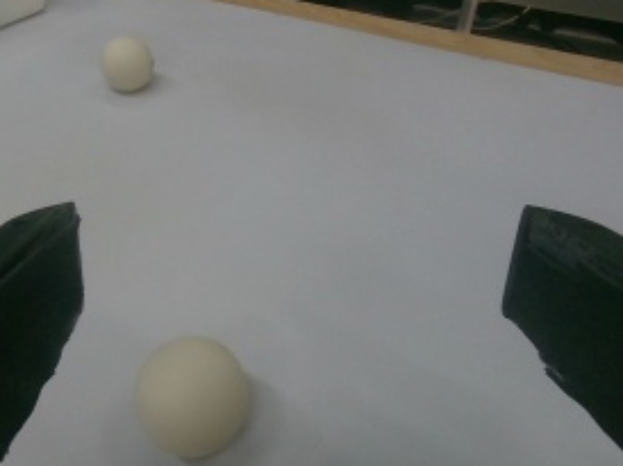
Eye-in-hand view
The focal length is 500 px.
Do you know how wide the small white ball @ (128, 57) is? Tell me briefly.
3.7 cm wide.
Do you think the cream-white ball @ (192, 387) or the small white ball @ (128, 57) is closer to the camera? Tell me briefly.
Should be the cream-white ball.
